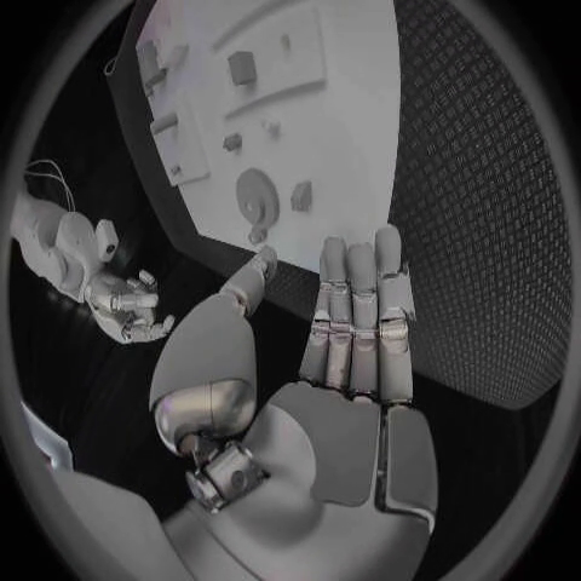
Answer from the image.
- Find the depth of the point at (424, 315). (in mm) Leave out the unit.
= 153
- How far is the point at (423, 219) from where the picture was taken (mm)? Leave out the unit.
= 104
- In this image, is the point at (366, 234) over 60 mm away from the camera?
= yes
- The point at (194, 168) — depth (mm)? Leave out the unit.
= 190
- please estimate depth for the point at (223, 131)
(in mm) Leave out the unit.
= 142
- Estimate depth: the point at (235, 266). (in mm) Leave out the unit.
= 345
